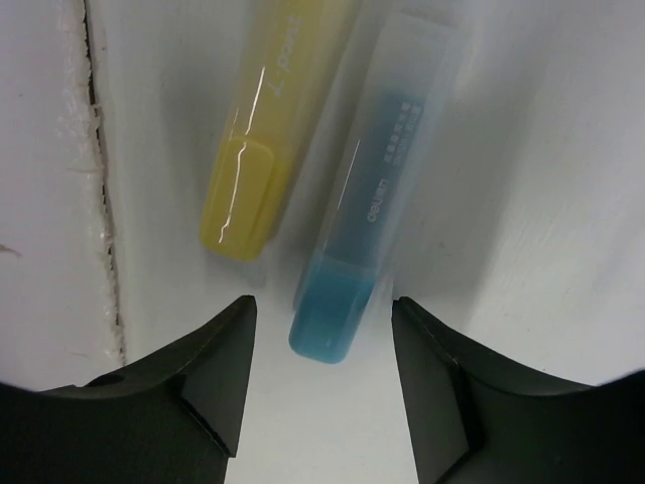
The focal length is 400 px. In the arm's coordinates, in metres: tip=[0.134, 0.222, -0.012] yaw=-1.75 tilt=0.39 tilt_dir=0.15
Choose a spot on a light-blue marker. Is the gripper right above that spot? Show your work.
Light-blue marker: pixel (419, 47)
Going straight down, the gripper lands at: (322, 304)
Offset right in the picture ~ 0.027 m
Offset up in the picture ~ 0.086 m
Picture right, in the arm's axes = (cos(yaw), sin(yaw)) = (cos(-1.75), sin(-1.75)) = (-0.178, -0.984)
Picture up, in the arm's axes = (-sin(yaw), cos(yaw)) = (0.984, -0.178)
Move = offset right * picture right + offset up * picture up = 0.027 * (-0.178, -0.984) + 0.086 * (0.984, -0.178) = (0.080, -0.042) m
New position = tip + move = (0.134, 0.222) + (0.080, -0.042) = (0.214, 0.180) m
Distance to move = sqrt(0.080**2 + (-0.042)**2) = 0.090 m
Lined up (within 0.02 m)? 0.090 >= 0.02, so no
